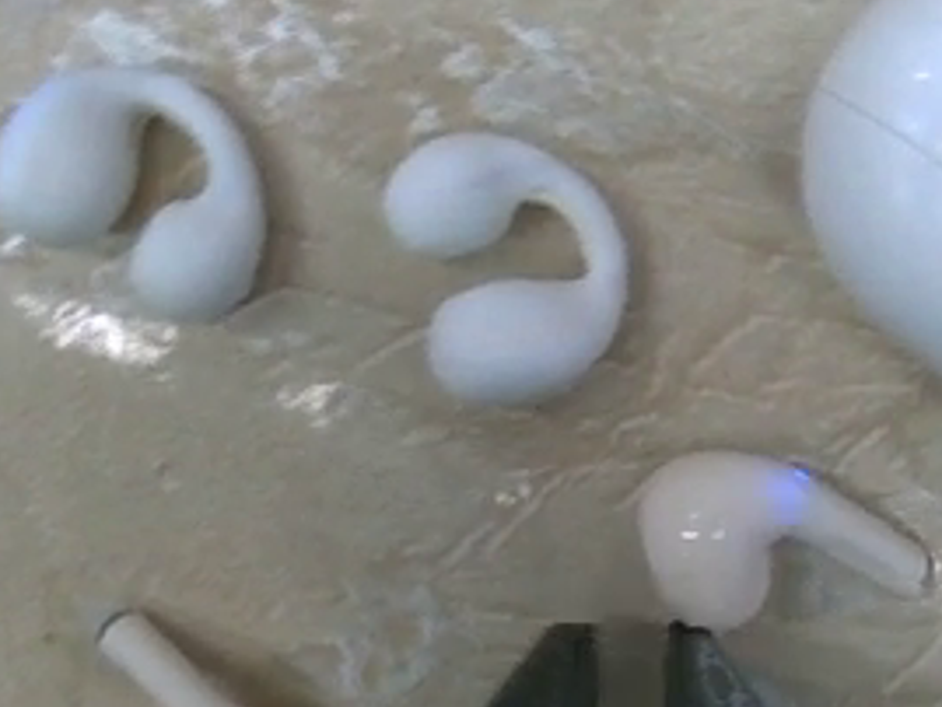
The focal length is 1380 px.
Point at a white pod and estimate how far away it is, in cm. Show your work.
Pixel: (719, 505)
Opposite edges: (647, 553), (871, 513)
Apparent size = sqrt((871 - 647)**2 + (553 - 513)**2) = 228 px
True size ~ 2.5 cm
Depth = focal length * true size / apparent size = 1380 * 2.5 / 228 = 15.1 cm
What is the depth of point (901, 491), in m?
0.15
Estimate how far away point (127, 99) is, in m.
0.14
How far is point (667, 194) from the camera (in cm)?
14.4
